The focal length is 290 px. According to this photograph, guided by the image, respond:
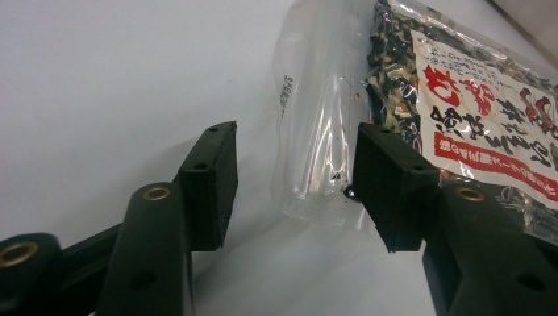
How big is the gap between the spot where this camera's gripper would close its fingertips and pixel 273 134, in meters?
0.020

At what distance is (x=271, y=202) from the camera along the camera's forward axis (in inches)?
4.36

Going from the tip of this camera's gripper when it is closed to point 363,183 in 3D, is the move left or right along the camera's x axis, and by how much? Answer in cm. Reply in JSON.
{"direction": "right", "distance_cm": 2.4}

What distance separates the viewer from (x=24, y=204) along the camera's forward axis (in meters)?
0.085

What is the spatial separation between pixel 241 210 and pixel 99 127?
2.34 inches

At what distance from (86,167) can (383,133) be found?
3.94 inches

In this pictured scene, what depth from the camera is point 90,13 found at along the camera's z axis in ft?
0.404

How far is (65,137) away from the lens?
0.318 ft

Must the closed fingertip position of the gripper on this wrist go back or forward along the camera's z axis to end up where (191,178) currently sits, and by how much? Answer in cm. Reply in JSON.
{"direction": "back", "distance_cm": 3.6}

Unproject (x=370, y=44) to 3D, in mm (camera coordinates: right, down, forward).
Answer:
(51, -64, 158)

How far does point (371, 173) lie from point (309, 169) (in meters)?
0.027

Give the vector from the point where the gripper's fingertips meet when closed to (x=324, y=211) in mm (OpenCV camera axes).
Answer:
(13, 25, 3)

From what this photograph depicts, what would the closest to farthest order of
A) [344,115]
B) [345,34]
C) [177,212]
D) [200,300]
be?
[177,212]
[200,300]
[344,115]
[345,34]

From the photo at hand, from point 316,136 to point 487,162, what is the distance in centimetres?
8.8

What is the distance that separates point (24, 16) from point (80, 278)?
0.114 m

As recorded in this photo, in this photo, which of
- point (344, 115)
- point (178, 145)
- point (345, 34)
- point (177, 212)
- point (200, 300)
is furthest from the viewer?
point (345, 34)

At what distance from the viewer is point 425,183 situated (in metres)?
0.074

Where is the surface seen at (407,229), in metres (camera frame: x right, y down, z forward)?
(0.036, 0.020, 0.080)

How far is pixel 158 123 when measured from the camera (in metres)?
0.110

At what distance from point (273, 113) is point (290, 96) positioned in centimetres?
1.1

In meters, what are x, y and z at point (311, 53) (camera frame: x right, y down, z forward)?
(0.017, -0.054, 0.146)

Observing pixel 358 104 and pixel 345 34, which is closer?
pixel 358 104

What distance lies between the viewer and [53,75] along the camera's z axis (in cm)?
10.5

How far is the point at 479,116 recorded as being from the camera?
0.155m

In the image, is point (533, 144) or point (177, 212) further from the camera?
point (533, 144)

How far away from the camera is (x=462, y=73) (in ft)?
0.566

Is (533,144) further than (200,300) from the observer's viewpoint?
Yes
